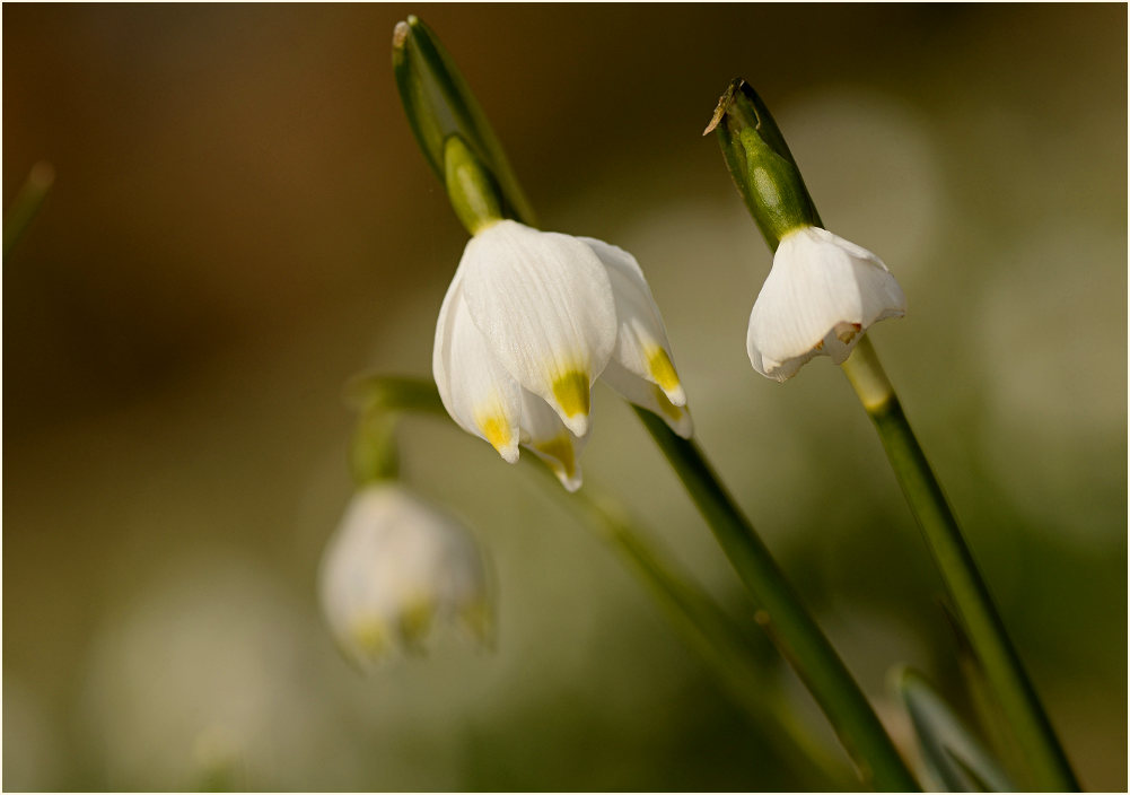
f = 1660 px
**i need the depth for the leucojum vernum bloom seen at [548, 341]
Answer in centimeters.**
17.4 cm.

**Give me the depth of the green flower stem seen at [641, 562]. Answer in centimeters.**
22.7 cm.

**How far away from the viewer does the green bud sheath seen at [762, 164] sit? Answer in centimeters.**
16.5 cm.

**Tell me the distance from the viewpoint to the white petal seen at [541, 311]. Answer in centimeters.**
17.4 cm.

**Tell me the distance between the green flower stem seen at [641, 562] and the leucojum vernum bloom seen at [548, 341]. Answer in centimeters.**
6.2 cm.

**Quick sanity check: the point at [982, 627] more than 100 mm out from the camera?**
Yep.

